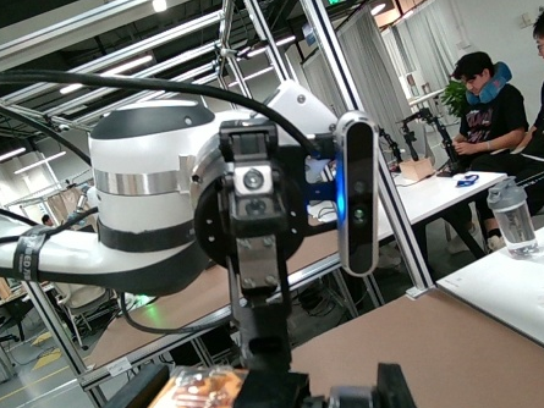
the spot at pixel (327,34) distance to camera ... 111cm
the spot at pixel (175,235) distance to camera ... 34cm
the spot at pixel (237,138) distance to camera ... 24cm
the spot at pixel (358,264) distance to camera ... 26cm
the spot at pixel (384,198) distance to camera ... 121cm
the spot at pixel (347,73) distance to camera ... 112cm
